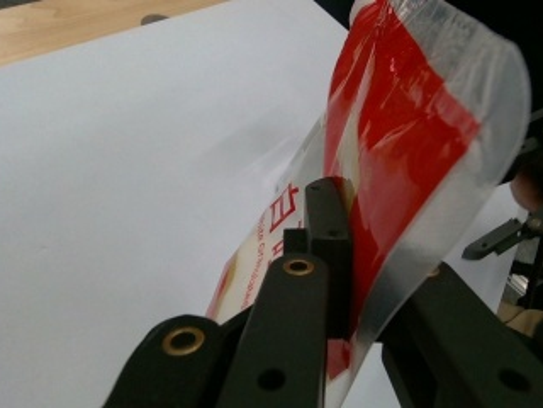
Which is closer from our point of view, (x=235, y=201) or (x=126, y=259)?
(x=126, y=259)

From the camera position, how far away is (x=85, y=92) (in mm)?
350

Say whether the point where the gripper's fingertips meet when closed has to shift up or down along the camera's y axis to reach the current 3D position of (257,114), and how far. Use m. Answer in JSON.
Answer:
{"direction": "up", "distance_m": 0.101}

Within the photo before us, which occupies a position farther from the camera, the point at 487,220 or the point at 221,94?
the point at 487,220

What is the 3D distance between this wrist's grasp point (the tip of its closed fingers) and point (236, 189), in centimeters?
24.8

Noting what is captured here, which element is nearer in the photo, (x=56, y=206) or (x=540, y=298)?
(x=56, y=206)

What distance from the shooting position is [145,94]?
0.373 metres

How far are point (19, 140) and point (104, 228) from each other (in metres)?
0.100

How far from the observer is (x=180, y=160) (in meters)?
0.348

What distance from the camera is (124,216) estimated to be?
11.95 inches

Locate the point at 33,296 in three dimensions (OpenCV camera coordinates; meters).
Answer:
(-0.157, 0.061, 0.255)

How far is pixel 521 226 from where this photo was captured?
0.779 ft

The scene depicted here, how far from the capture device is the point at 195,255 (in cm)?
30.7

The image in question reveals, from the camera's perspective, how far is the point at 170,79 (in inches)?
15.56

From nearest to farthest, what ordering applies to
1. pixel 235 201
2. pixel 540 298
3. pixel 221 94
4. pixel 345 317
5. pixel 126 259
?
pixel 345 317 < pixel 126 259 < pixel 235 201 < pixel 221 94 < pixel 540 298

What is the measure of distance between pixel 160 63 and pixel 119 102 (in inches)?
2.90

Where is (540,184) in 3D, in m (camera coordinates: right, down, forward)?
(0.192, -0.014, 0.247)

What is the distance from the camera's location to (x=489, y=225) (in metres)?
0.452

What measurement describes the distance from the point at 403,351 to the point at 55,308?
25.3 centimetres

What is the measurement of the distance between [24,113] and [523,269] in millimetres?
1560

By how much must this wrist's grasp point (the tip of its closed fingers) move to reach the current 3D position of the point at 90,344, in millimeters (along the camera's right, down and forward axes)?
(-137, 90, 141)

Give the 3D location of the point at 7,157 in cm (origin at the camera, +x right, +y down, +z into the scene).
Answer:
(-20.1, -3.6, 29.7)

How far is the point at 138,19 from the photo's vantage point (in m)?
0.452

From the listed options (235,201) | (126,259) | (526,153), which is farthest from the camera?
(235,201)

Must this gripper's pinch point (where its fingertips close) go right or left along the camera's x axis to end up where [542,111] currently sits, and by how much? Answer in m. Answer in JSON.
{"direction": "right", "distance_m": 0.168}

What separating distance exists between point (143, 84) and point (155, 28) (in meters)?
0.091

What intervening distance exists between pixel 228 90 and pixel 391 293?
0.380 metres
